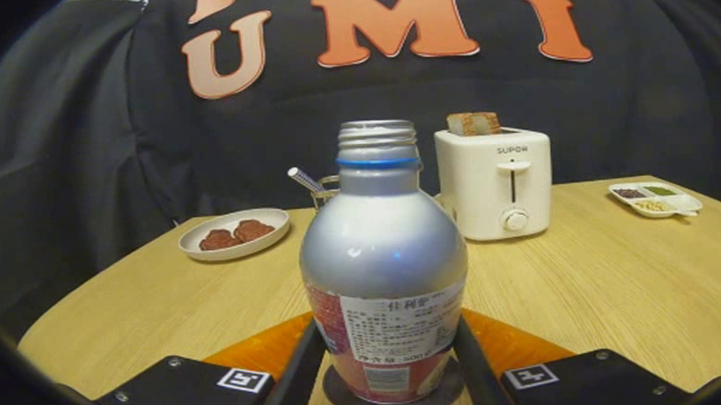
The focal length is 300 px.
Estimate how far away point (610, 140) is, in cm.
64.6
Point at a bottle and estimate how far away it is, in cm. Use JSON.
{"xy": [384, 254], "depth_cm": 9.3}
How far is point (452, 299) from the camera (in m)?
0.106
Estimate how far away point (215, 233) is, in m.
0.543
